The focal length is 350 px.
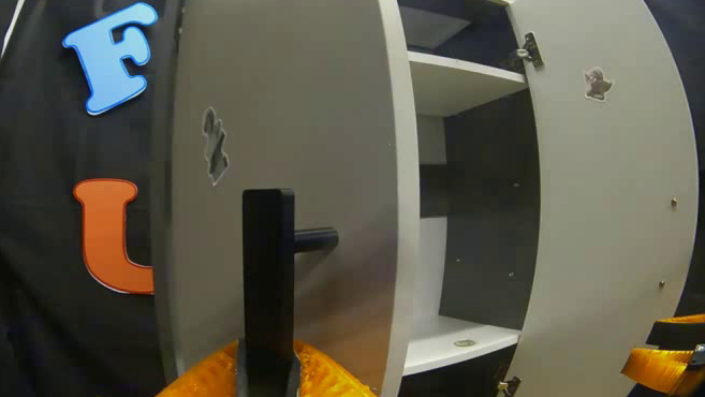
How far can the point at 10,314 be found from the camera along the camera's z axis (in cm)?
41.9

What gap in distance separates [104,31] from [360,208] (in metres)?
0.834

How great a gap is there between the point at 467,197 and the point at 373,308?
0.537m

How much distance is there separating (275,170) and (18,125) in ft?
2.424

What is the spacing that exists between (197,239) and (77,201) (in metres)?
0.536

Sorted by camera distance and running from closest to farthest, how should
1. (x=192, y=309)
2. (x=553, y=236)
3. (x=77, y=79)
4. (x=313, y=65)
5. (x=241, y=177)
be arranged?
(x=313, y=65)
(x=241, y=177)
(x=192, y=309)
(x=553, y=236)
(x=77, y=79)

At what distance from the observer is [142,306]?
568 millimetres

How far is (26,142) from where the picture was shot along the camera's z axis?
0.468 m

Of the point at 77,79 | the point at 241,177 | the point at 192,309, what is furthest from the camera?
the point at 77,79

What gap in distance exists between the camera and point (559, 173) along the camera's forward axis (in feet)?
1.317

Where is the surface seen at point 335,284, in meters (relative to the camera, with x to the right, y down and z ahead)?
(-0.006, 0.042, 0.142)

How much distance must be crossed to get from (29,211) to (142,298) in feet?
1.072

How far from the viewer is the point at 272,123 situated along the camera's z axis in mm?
170

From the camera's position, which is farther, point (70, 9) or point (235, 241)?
point (70, 9)

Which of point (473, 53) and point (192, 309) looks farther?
point (473, 53)

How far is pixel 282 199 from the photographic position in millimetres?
121

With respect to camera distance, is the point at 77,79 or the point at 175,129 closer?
the point at 175,129

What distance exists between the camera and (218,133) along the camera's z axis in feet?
0.679

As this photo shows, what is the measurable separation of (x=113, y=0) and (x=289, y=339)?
0.943 m

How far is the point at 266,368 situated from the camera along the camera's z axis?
116 millimetres

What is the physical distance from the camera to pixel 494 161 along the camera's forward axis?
546 millimetres

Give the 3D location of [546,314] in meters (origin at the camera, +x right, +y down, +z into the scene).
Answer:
(0.288, 0.183, 0.410)

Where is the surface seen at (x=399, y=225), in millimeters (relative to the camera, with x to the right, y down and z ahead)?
(17, 11, 123)
